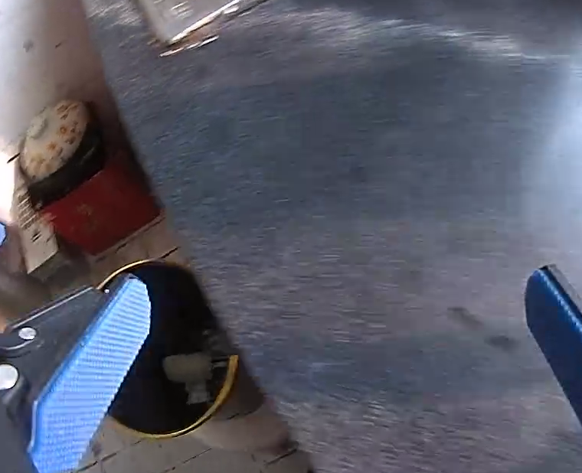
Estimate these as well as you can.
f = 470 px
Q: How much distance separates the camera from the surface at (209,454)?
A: 40.0 inches
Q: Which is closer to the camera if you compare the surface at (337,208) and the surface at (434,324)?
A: the surface at (434,324)
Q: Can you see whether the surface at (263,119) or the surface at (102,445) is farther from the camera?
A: the surface at (102,445)
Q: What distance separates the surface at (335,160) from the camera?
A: 12.5 inches
